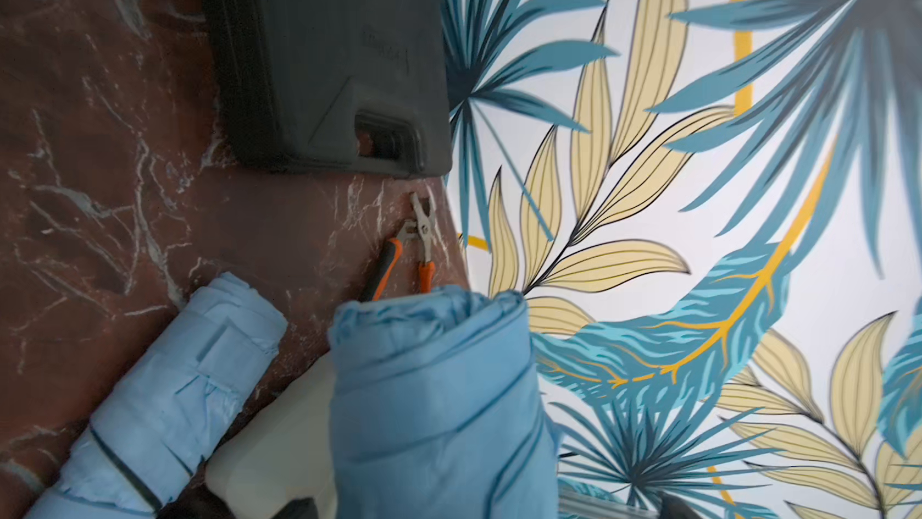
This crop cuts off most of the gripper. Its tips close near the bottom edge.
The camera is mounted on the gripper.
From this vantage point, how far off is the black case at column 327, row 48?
Roughly 27.0 cm from the viewpoint.
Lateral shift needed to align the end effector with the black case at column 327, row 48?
Estimate: 11.3 cm left.
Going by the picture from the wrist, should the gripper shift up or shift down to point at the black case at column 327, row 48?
Should be up.
